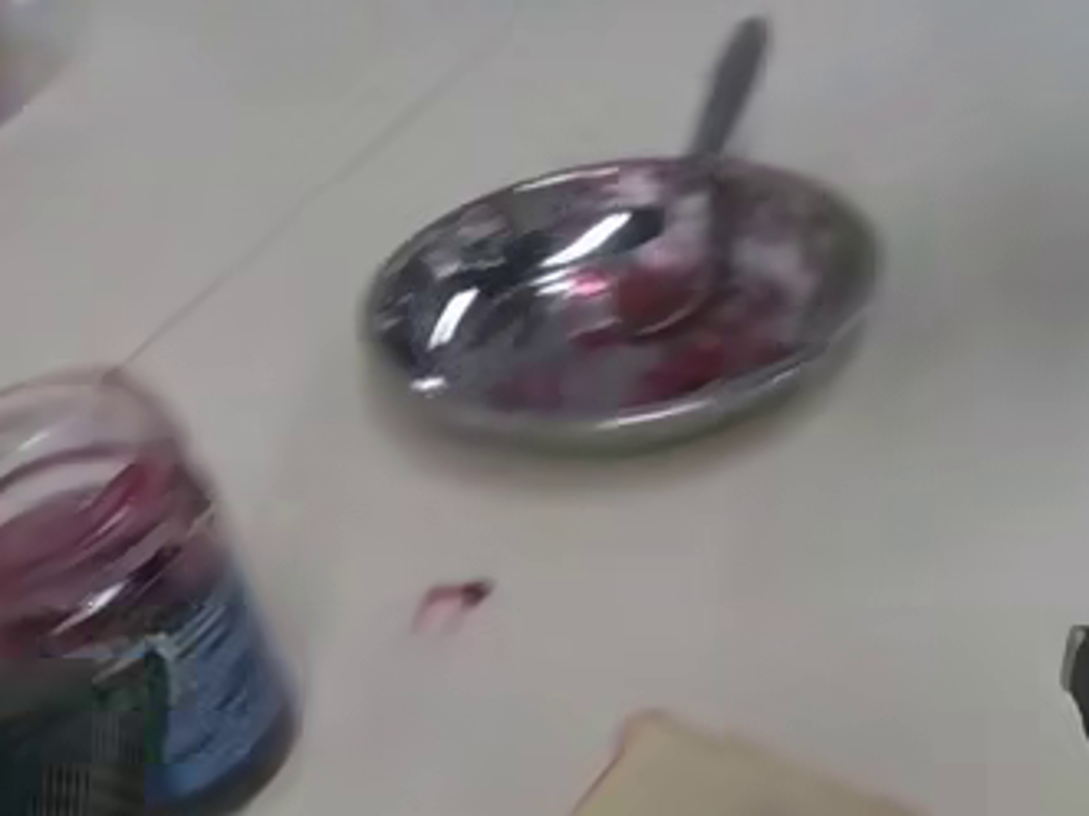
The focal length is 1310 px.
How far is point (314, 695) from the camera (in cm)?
28.2
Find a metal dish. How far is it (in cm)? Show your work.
Pixel: (524, 357)
Edge pixels: (366, 304), (863, 304)
Apparent size = 863 - 366 = 497 px
Real size ≈ 13.3 cm
Distance from the camera = focal length × real size / apparent size = 1310 × 13.3 / 497 = 35.1 cm
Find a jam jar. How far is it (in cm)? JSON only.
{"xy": [47, 518], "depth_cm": 21.1}
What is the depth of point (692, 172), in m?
0.375
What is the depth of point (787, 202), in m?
0.357
